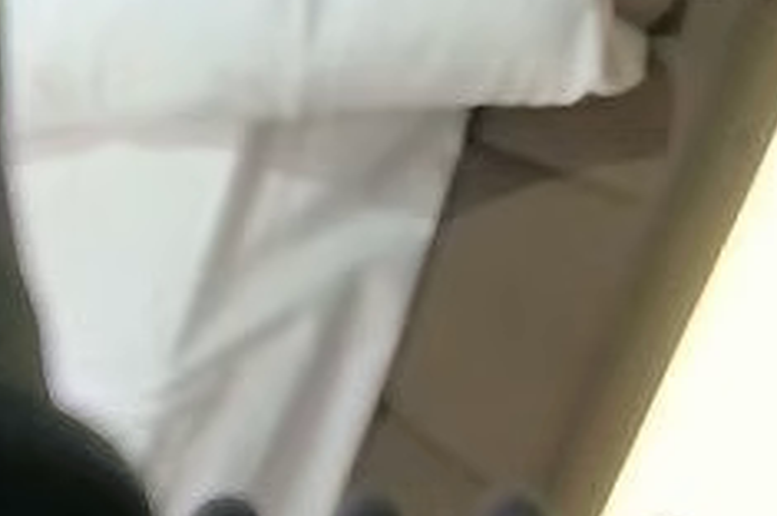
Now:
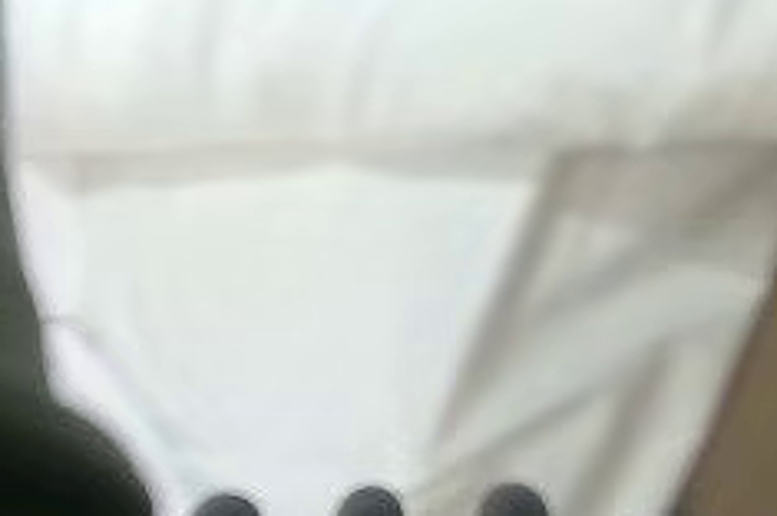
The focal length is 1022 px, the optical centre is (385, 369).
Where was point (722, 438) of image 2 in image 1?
[408, 344]
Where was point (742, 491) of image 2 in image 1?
[420, 382]
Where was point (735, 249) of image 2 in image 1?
[406, 196]
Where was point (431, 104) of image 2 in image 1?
[145, 88]
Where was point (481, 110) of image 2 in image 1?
[178, 92]
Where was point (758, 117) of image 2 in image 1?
[359, 92]
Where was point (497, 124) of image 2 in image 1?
[192, 102]
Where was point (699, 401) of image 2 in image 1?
[389, 316]
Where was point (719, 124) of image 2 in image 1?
[335, 98]
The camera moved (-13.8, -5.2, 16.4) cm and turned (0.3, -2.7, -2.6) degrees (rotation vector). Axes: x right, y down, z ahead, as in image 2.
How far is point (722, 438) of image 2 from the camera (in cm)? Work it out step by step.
In image 1: (408, 344)
Lens distortion: small
With the camera's turn undone = (408, 344) rotated by (-0.3, 2.7, 2.6) degrees = (457, 351)
Parallax in x = 457 - 722 = -265 px
Pixels from centre = 457 - 385 = 72 px
Depth = (focal length · move right - pixels from centre · move ahead) / parallax = (1022 · (-13.8) - 72 · 16.4) / (-265) = (-14103.6 - 1180.8) / (-265) = -15284.4 / (-265) = 57.7 cm
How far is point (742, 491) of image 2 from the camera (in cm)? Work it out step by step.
In image 1: (420, 382)
Lens distortion: small
With the camera's turn undone = (420, 382) rotated by (-0.3, 2.7, 2.6) degrees = (468, 390)
Parallax in x = 468 - 742 = -274 px
Pixels from centre = 468 - 385 = 83 px
Depth = (focal length · move right - pixels from centre · move ahead) / parallax = (1022 · (-13.8) - 83 · 16.4) / (-274) = (-14103.6 - 1361.2) / (-274) = -15464.8 / (-274) = 56.4 cm
